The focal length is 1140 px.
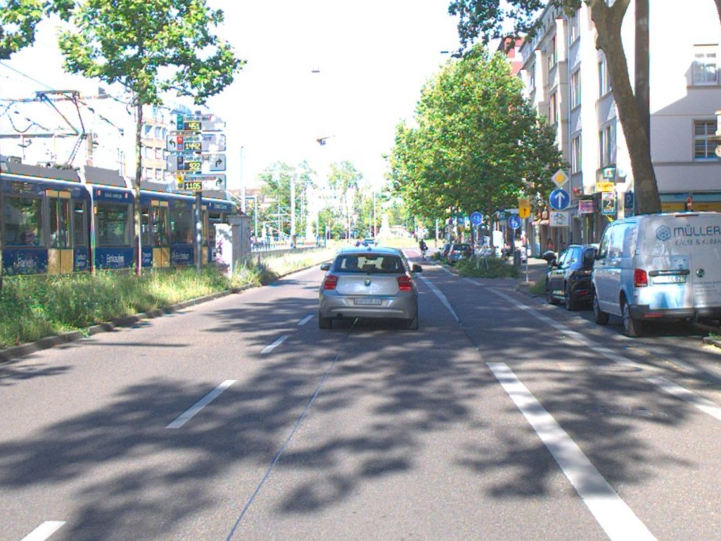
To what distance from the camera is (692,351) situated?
15.7 meters

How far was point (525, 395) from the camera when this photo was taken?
37.6ft

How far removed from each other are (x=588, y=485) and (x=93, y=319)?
13.0 meters

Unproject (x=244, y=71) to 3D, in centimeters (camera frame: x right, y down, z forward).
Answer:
(-292, -477, 2854)

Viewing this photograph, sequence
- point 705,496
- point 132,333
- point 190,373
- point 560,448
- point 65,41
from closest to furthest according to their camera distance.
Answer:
point 705,496 < point 560,448 < point 190,373 < point 132,333 < point 65,41

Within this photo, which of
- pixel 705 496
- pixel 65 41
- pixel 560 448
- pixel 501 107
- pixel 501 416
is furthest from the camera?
pixel 501 107

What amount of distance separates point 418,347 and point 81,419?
726 centimetres

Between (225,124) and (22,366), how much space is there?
71.0 ft

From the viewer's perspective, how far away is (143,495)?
274 inches

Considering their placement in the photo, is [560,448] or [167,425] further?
[167,425]

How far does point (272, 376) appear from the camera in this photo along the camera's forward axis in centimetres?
1291

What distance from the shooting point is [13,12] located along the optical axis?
18.2 m

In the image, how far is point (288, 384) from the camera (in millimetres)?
12318

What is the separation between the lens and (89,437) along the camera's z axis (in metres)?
8.91

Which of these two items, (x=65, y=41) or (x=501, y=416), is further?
(x=65, y=41)

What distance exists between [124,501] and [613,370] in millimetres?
8252

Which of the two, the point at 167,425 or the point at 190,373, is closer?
the point at 167,425

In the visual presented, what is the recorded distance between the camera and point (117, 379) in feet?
41.1

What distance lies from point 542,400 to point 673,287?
7.77 m

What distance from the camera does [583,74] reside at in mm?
59517

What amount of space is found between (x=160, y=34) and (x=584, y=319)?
11839mm

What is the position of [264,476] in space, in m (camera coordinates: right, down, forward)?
(-0.61, 1.26, 7.37)

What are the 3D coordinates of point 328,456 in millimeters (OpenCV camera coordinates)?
(-232, 1265, 8172)
